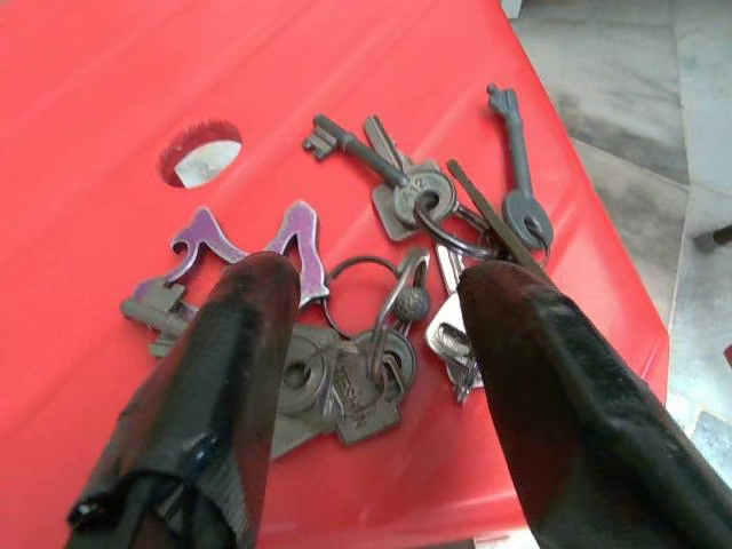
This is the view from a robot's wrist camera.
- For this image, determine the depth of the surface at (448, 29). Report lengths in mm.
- Approximately 183 millimetres
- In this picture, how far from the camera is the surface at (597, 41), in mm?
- Approximately 830 millimetres
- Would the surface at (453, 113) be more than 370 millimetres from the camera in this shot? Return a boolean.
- False
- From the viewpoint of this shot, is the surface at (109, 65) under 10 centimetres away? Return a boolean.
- False
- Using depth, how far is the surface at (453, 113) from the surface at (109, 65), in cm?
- Approximately 14.0 centimetres
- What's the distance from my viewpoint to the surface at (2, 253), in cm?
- Approximately 14.1 centimetres
